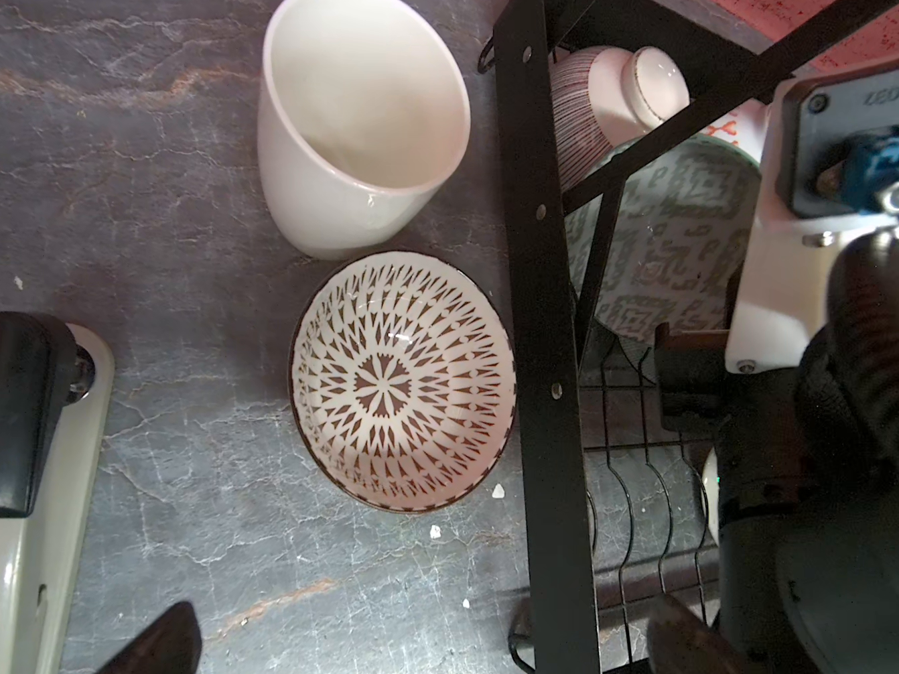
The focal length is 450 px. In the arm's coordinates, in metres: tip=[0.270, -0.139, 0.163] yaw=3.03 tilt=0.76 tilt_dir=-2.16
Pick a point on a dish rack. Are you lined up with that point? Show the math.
Dish rack: at (609, 473)
Where the gripper would land, going straight down: (296, 529)
Error right in the image ≈ 0.217 m
Error up in the image ≈ 0.023 m
Image right, in the arm's axes = (cos(yaw), sin(yaw)) = (cos(3.03), sin(3.03)) = (-0.994, 0.111)
Image up, in the arm's axes = (-sin(yaw), cos(yaw)) = (-0.111, -0.994)
Move = error right * image right + error up * image up = 0.217 * (-0.994, 0.111) + 0.023 * (-0.111, -0.994) = (-0.218, 0.001) m
Goal = tip + move = (0.270, -0.139) + (-0.218, 0.001) = (0.052, -0.138) m
Distance to move = sqrt((-0.218)^2 + 0.001^2) = 0.218 m
Lined up (within 0.02 m)? 0.218 >= 0.02, so no
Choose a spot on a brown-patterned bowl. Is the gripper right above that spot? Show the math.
Brown-patterned bowl: at (399, 353)
Where the gripper would land, going straight down: (296, 529)
Error right in the image ≈ 0.051 m
Error up in the image ≈ 0.087 m
Image right, in the arm's axes = (cos(yaw), sin(yaw)) = (cos(3.03), sin(3.03)) = (-0.994, 0.111)
Image up, in the arm's axes = (-sin(yaw), cos(yaw)) = (-0.111, -0.994)
Move = error right * image right + error up * image up = 0.051 * (-0.994, 0.111) + 0.087 * (-0.111, -0.994) = (-0.060, -0.081) m
Goal = tip + move = (0.270, -0.139) + (-0.060, -0.081) = (0.210, -0.220) m
Distance to move = sqrt((-0.060)^2 + (-0.081)^2) = 0.101 m
Lined up (within 0.02 m)? 0.101 >= 0.02, so no
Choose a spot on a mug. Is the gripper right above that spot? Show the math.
Mug: at (364, 102)
Where the gripper would land, going straight down: (296, 529)
Error right in the image ≈ 0.014 m
Error up in the image ≈ 0.192 m
Image right, in the arm's axes = (cos(yaw), sin(yaw)) = (cos(3.03), sin(3.03)) = (-0.994, 0.111)
Image up, in the arm's axes = (-sin(yaw), cos(yaw)) = (-0.111, -0.994)
Move = error right * image right + error up * image up = 0.014 * (-0.994, 0.111) + 0.192 * (-0.111, -0.994) = (-0.035, -0.189) m
Goal = tip + move = (0.270, -0.139) + (-0.035, -0.189) = (0.235, -0.328) m
Distance to move = sqrt((-0.035)^2 + (-0.189)^2) = 0.192 m
Lined up (within 0.02 m)? 0.192 >= 0.02, so no
